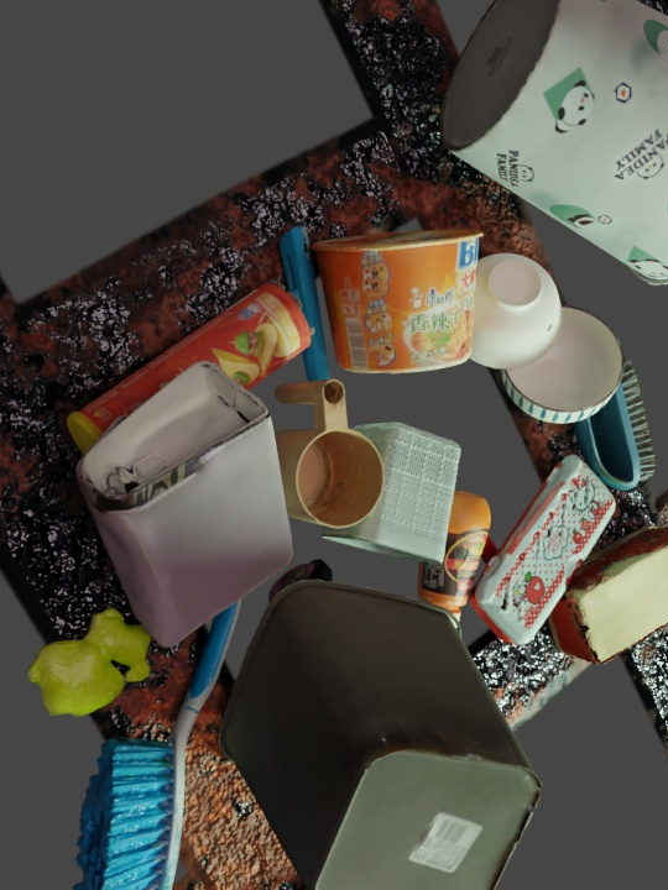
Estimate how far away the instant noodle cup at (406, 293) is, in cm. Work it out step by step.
Edges: (311, 248), (480, 248)
True size ≈ 14.9 cm
Size in pixels = 480 - 311 = 169 px
Focal length ≈ 1140 px
Depth = focal length * true size / size in pixels = 1140 * 14.9 / 169 = 100.5 cm
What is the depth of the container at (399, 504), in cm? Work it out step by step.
Edges: (412, 426), (380, 553)
True size ≈ 11.9 cm
Size in pixels = sqrt((412 - 380)^2 + (553 - 426)^2) = 131 px
Depth = focal length * true size / size in pixels = 1140 * 11.9 / 131 = 103.6 cm
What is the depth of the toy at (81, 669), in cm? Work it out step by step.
Edges: (41, 699), (148, 633)
True size ≈ 10.3 cm
Size in pixels = sqrt((148 - 41)^2 + (699 - 633)^2) = 126 px
Depth = focal length * true size / size in pixels = 1140 * 10.3 / 126 = 93.2 cm
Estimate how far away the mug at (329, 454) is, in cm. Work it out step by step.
Edges: (331, 378), (331, 529)
True size ≈ 13.1 cm
Size in pixels = 529 - 378 = 151 px
Depth = focal length * true size / size in pixels = 1140 * 13.1 / 151 = 98.9 cm
